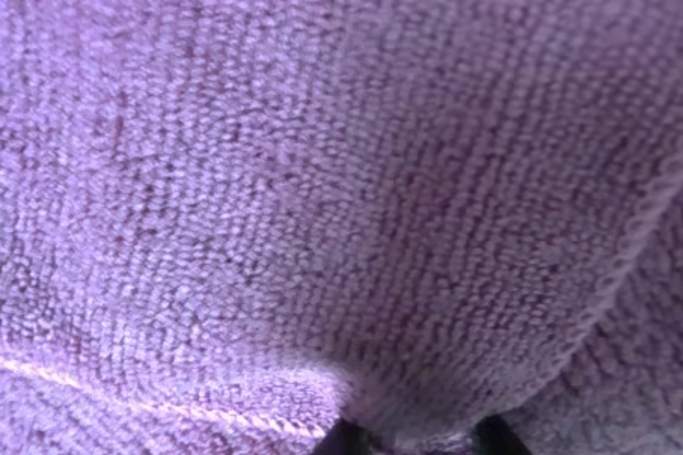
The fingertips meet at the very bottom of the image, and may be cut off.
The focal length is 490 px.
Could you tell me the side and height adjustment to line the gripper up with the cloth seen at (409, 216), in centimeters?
left 0.0, up 4.7
